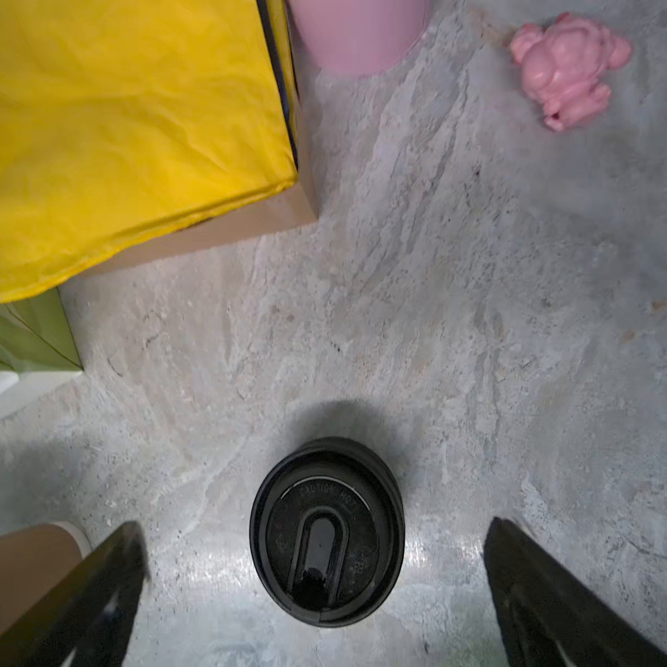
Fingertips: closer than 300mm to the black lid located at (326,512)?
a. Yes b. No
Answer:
a
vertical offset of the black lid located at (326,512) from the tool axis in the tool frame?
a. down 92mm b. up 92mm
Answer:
a
